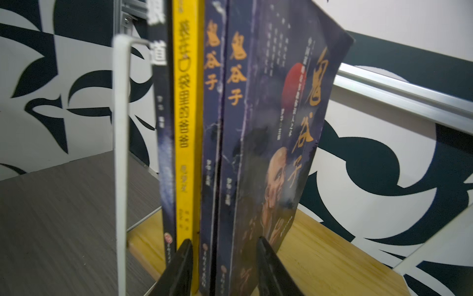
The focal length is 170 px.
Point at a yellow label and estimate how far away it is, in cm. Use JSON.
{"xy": [188, 9], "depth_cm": 7.5}
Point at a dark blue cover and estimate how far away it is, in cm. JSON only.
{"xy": [271, 29], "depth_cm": 7.4}
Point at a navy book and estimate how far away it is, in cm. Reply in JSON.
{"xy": [160, 23], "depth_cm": 8.1}
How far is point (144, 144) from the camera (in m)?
0.567
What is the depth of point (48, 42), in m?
0.374
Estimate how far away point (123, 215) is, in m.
0.132
